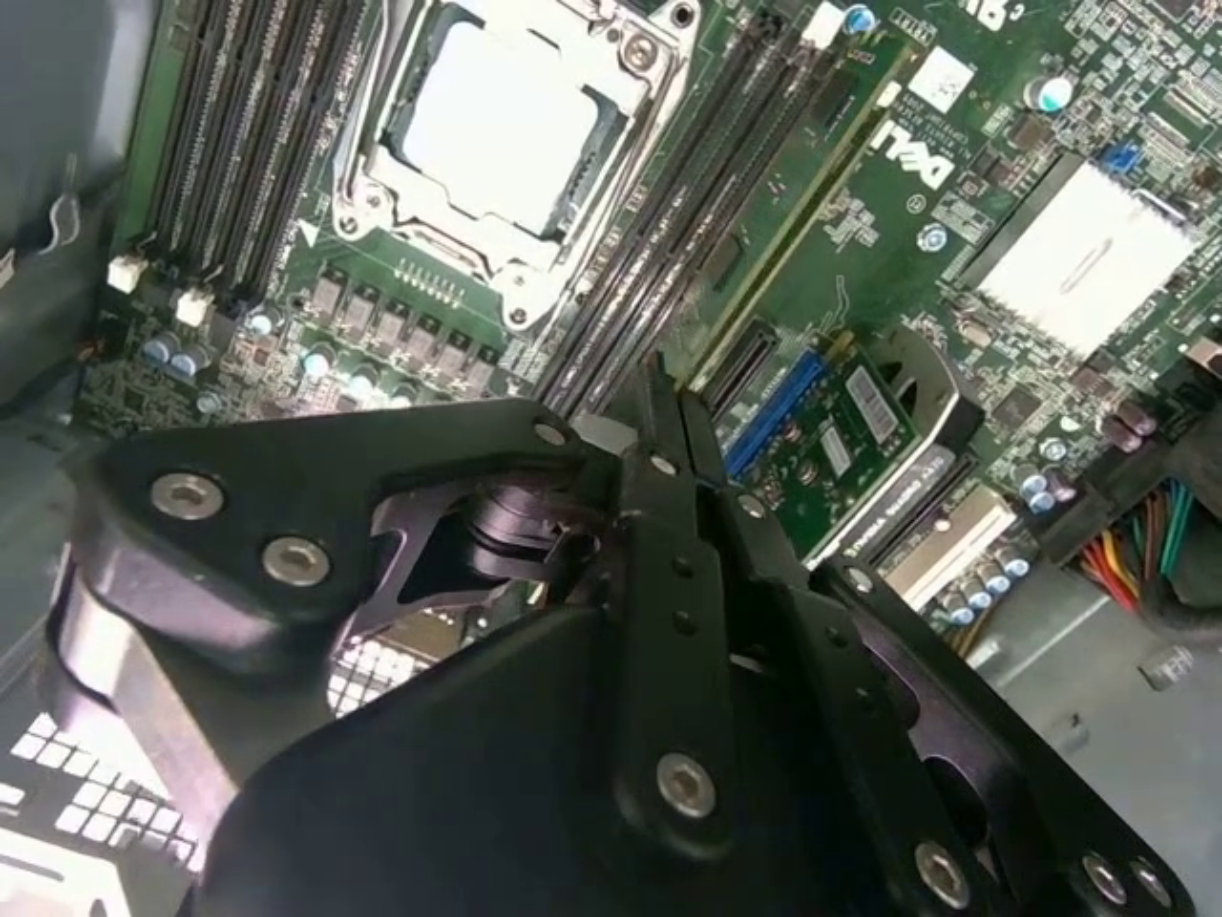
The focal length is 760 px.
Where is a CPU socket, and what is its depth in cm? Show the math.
Position in the image: (516, 115)
Edge pixels: (394, 50), (633, 182)
Apparent span = sqrt((633 - 394)**2 + (182 - 50)**2) = 273 px
True span ~ 7.1 cm
Distance = focal length * true span / apparent span = 760 * 7.1 / 273 = 19.8 cm
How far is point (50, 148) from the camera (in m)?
0.191
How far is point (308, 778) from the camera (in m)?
0.057
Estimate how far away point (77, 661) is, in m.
0.074
